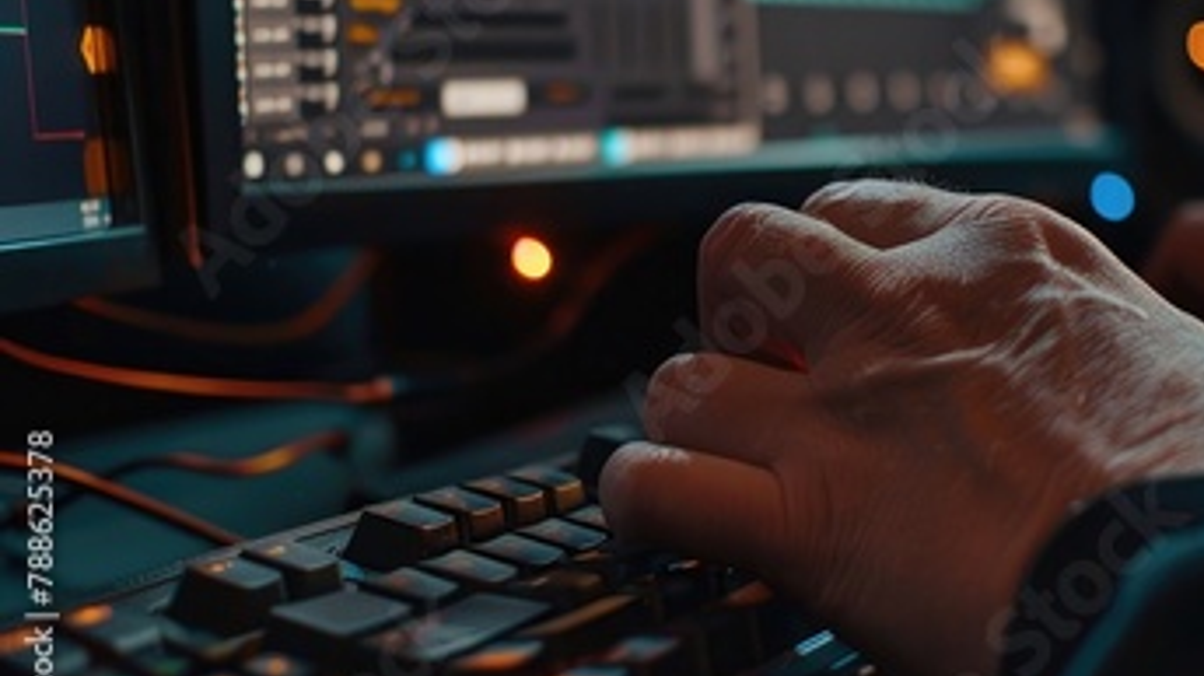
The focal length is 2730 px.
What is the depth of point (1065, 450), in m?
0.541
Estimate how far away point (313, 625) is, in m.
0.500
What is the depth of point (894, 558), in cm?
54.1
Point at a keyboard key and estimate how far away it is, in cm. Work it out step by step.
Pixel: (453, 632)
Opposite edges: (376, 656), (540, 604)
Size in the image = sqrt((540 - 376)^2 + (656 - 604)^2) = 172 px
Physical size ≈ 3.2 cm
Depth = focal length * physical size / size in the image = 2730 * 3.2 / 172 = 50.8 cm
